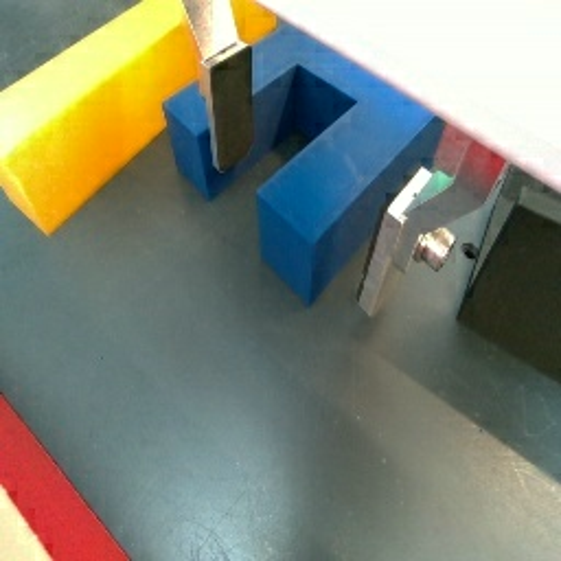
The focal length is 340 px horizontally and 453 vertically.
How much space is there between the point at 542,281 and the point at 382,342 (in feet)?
0.178

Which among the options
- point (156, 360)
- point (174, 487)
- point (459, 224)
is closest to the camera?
point (174, 487)

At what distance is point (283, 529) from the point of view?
0.107 meters

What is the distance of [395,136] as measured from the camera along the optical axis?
0.537ft

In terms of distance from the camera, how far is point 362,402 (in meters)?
0.125

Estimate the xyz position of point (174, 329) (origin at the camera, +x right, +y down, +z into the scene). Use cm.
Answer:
(-4.1, 1.5, 14.2)

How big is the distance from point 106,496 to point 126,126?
0.140 metres

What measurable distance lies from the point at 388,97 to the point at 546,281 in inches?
3.76

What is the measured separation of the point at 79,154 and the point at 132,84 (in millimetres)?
39

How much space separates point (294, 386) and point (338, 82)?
0.116 m

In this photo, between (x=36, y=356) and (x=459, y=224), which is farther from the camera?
(x=459, y=224)

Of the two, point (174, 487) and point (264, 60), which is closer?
point (174, 487)

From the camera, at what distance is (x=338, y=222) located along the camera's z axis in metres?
0.130

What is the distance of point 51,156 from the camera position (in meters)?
0.158

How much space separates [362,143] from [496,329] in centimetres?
8.4

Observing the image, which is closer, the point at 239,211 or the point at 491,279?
the point at 491,279

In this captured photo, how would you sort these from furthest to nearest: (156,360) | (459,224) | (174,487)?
(459,224) → (156,360) → (174,487)

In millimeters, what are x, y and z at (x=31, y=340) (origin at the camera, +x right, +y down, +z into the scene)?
(-101, 18, 142)

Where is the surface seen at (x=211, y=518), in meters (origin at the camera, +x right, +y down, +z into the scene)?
(-0.020, 0.057, 0.109)

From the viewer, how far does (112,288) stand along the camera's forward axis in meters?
0.154

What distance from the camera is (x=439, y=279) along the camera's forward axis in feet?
0.490

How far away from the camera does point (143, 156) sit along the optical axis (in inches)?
7.73

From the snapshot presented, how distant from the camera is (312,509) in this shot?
110 mm
